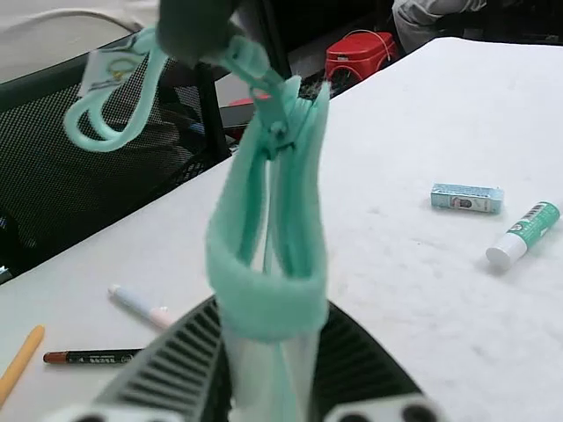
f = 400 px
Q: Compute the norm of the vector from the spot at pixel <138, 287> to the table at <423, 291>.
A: I get 25.5 cm.
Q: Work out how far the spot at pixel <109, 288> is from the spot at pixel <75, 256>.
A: I get 9.8 cm.
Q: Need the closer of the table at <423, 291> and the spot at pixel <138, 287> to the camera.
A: The table at <423, 291>, it seems.
